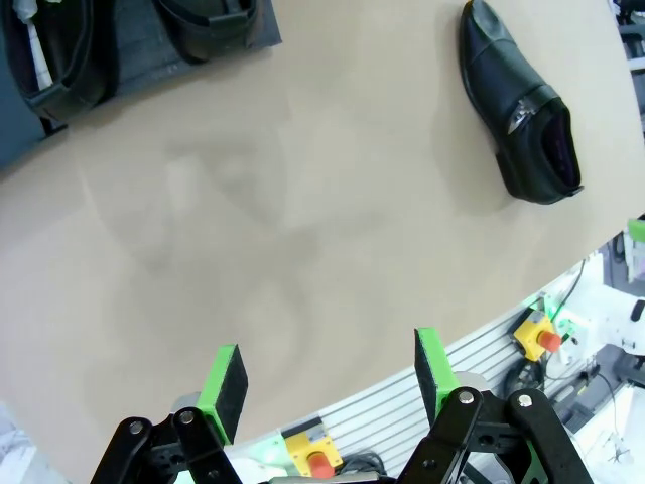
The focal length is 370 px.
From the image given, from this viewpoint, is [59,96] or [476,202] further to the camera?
[476,202]

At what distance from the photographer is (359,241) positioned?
15.63 inches

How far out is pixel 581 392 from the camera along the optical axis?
76.1cm

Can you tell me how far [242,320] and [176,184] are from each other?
0.508 ft

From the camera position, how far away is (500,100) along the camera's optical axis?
36.9 cm

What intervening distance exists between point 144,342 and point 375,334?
262 millimetres

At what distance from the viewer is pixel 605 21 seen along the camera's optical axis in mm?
468

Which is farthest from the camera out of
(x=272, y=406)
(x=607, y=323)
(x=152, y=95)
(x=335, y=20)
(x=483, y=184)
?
(x=607, y=323)

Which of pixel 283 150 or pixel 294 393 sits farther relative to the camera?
pixel 294 393

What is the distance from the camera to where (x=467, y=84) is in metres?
0.395

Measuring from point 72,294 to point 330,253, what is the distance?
28.2 centimetres

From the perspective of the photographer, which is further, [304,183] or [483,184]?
[483,184]

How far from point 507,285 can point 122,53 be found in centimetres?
52.8

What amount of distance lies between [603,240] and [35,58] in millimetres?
815

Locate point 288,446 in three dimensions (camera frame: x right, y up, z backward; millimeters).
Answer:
(-60, -318, -528)

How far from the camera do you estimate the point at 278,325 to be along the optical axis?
38.7 centimetres

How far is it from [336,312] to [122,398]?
26.9cm

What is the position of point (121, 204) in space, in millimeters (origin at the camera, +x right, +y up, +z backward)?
(-200, 43, -319)

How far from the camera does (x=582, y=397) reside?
0.771 meters

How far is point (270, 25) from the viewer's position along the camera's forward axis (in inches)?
10.63

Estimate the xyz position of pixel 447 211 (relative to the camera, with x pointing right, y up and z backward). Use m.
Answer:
(0.146, 0.044, -0.423)

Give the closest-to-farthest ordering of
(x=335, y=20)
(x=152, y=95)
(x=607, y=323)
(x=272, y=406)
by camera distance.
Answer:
(x=152, y=95)
(x=335, y=20)
(x=272, y=406)
(x=607, y=323)

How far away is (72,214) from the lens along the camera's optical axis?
30.4 cm
